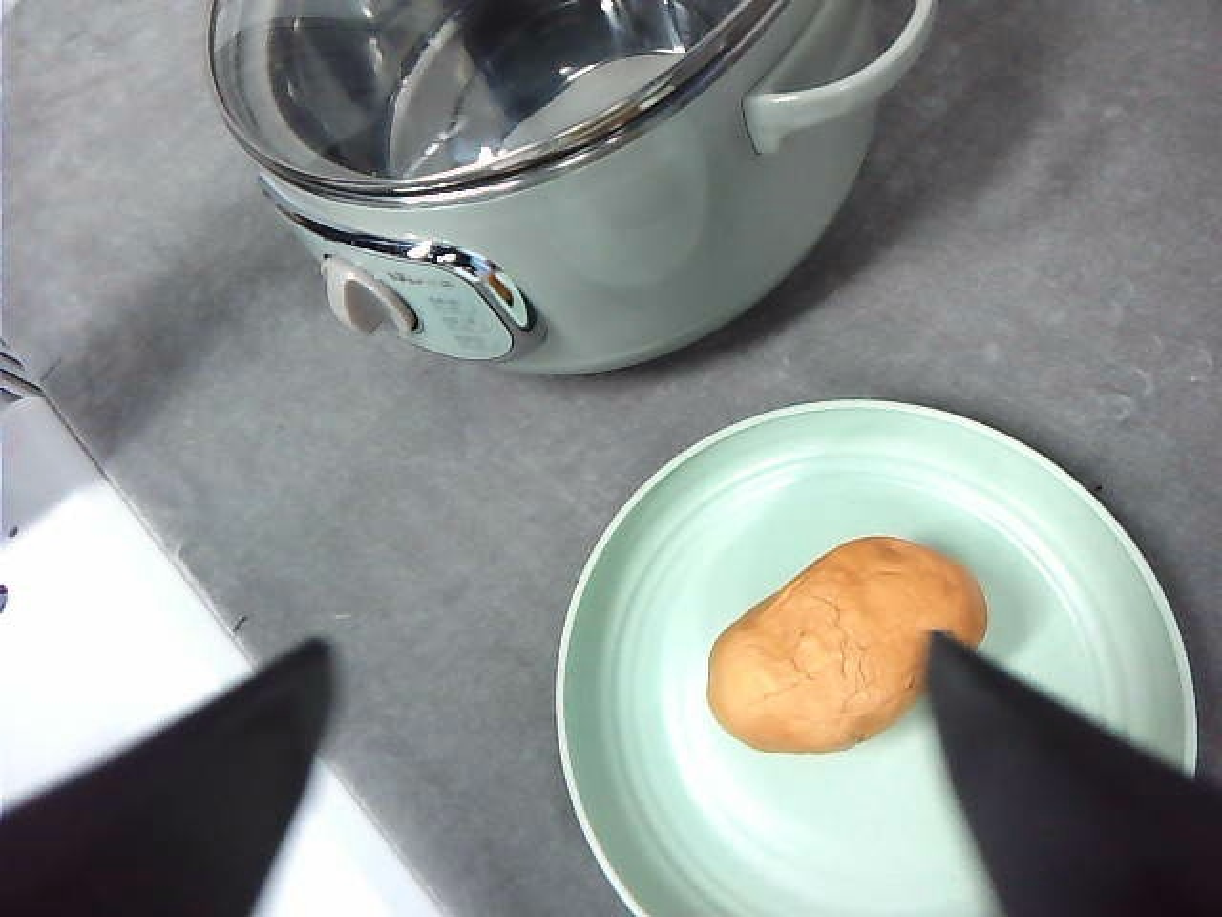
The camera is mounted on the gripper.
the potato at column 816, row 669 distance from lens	0.258 metres
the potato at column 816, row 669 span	0.087 metres
